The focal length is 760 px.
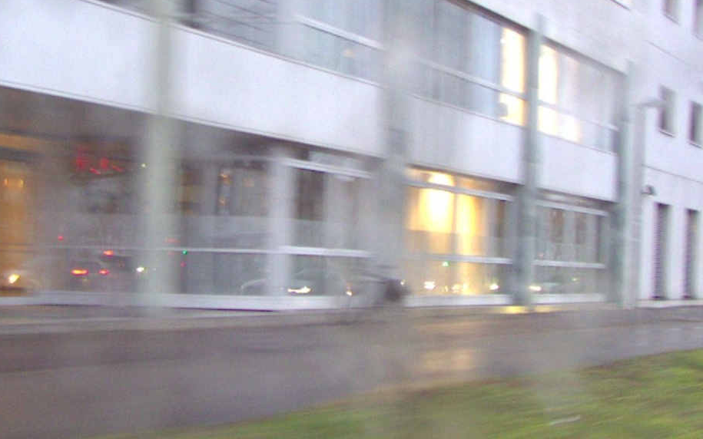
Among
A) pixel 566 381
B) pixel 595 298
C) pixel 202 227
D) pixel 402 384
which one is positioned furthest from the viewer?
pixel 595 298

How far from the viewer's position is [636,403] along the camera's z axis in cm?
712

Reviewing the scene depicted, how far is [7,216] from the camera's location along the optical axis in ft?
59.6

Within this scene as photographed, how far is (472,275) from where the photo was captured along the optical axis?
18092 mm

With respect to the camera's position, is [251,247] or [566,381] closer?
[566,381]

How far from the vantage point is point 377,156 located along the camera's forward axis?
1480 centimetres

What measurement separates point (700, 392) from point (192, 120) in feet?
24.4

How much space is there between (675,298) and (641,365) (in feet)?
59.3

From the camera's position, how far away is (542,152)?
1911cm

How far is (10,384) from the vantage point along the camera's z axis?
18.1 ft

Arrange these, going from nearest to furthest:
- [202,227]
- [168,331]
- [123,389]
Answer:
1. [123,389]
2. [168,331]
3. [202,227]

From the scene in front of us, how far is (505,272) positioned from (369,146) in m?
6.01

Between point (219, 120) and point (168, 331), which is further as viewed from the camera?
point (219, 120)

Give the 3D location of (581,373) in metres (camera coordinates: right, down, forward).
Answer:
(2.33, 1.53, 8.18)

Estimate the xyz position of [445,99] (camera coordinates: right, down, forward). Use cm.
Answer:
(45, -58, 403)

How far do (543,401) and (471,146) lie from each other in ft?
35.7

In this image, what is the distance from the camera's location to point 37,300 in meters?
12.2

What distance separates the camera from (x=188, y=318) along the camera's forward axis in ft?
35.5

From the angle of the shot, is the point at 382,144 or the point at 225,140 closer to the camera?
the point at 225,140

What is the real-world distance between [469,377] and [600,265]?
17.1 metres

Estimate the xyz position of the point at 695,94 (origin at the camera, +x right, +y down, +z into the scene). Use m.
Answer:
(11.13, -3.90, 27.50)

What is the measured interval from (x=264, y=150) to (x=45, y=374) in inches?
303

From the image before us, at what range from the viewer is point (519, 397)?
6.63 meters
